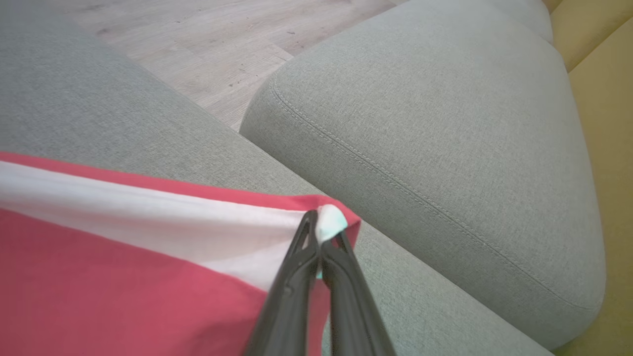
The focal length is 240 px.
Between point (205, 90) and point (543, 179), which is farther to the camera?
point (205, 90)

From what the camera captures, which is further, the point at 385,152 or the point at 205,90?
the point at 205,90

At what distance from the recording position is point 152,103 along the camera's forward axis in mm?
210

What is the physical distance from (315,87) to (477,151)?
0.740 feet

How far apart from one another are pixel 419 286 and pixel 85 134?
271 mm

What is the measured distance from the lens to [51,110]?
0.555ft

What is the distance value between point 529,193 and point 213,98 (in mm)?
786

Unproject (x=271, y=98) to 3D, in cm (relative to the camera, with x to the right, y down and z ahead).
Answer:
(-6.0, -13.0, 31.8)

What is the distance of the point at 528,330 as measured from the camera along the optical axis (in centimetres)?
28.6

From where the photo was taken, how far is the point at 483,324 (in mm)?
192

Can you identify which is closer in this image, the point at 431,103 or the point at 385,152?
the point at 385,152

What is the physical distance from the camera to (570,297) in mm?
272

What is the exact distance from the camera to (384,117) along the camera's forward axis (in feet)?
1.007

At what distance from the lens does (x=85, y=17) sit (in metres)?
0.783

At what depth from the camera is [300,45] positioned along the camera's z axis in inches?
40.01

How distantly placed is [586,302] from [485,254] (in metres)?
0.148

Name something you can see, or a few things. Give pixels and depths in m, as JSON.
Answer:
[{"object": "separate cushion", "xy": [445, 123], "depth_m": 0.322}]

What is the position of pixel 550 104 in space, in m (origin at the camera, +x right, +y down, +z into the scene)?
(0.477, -0.191, 0.476)
